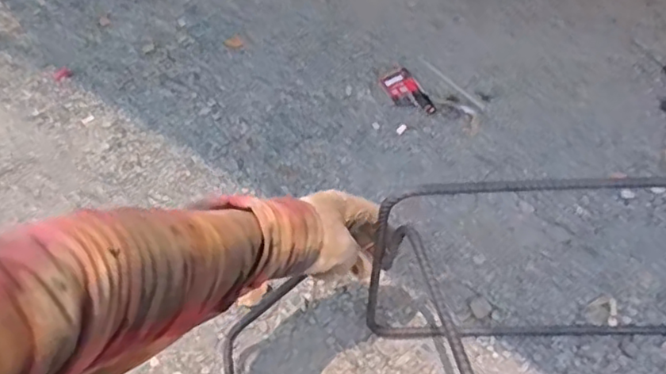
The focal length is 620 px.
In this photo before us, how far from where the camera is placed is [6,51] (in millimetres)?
1042

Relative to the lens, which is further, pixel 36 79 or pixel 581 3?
pixel 581 3

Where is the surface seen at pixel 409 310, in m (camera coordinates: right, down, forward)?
(0.094, 0.152, 0.763)

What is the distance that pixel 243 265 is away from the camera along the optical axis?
0.472m

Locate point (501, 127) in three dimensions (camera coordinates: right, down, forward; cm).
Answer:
(26.2, -9.3, 96.3)

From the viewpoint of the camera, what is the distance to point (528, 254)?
808mm

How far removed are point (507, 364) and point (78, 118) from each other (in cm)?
70.8

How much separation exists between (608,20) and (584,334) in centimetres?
66.0

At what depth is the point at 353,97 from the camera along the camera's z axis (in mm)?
1004

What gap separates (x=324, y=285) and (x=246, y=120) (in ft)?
1.048

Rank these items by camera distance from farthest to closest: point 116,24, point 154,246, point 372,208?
1. point 116,24
2. point 372,208
3. point 154,246

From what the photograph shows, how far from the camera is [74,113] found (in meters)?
0.954

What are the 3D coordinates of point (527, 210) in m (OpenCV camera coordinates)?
(0.269, 0.032, 0.855)

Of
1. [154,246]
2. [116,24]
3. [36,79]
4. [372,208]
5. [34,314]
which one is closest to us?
[34,314]

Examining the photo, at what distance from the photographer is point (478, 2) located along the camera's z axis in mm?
1174

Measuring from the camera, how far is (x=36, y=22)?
1.089 metres

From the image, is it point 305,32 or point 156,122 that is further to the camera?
point 305,32

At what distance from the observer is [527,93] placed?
39.83 inches

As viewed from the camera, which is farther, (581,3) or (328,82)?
(581,3)

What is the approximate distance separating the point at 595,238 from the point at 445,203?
0.200m

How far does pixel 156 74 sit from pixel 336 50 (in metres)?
0.306

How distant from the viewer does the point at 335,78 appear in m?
1.029

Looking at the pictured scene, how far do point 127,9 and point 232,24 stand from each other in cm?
19.8
